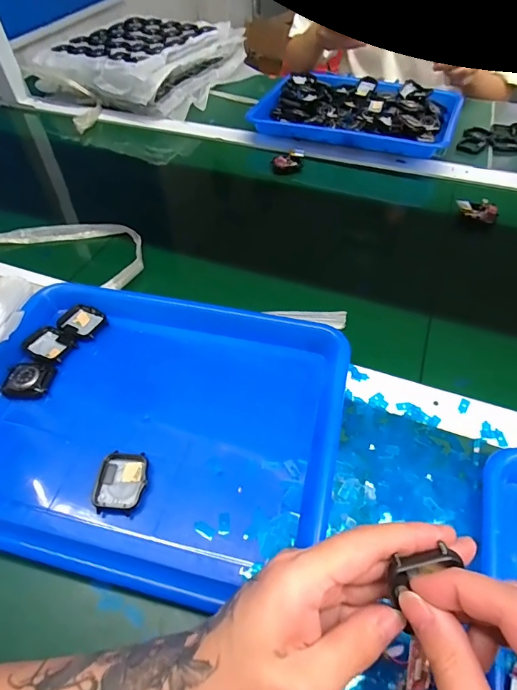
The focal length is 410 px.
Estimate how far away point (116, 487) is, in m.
0.321
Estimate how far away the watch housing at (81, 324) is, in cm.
44.1
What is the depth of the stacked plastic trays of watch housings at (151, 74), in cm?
84.9
